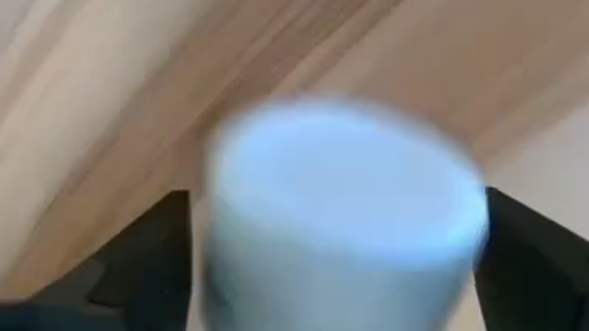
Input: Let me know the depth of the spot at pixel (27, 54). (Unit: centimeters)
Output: 10.7 cm
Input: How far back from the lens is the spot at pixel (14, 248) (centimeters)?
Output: 13.5 cm
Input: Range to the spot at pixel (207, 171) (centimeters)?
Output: 11.9 cm
